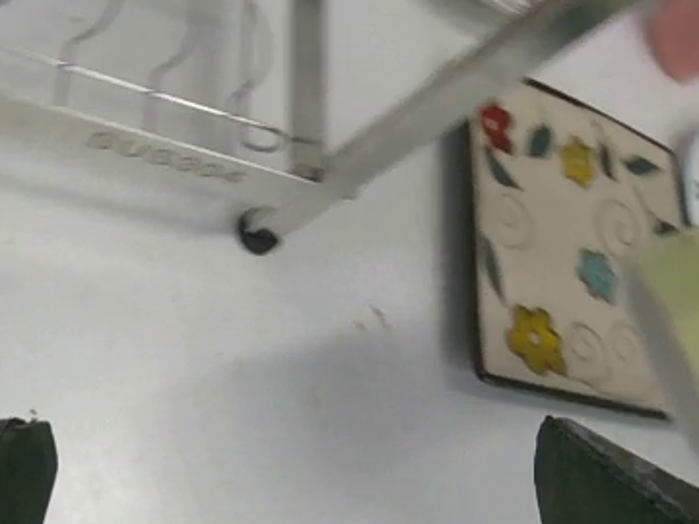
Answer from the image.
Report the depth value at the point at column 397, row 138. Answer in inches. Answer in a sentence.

Relative to the camera, the point at column 397, row 138 sits at a depth of 13.5 in.

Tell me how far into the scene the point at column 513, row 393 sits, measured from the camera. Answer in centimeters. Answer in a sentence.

Measured from the camera, the point at column 513, row 393 is 49.8 cm away.

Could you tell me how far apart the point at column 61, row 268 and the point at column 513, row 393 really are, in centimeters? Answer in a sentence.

The distance from the point at column 61, row 268 to the point at column 513, row 393 is 27.1 cm.

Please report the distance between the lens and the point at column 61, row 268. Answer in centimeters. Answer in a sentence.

From the lens, the point at column 61, row 268 is about 36.2 cm away.

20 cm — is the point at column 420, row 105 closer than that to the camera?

no

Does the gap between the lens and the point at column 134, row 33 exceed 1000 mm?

no

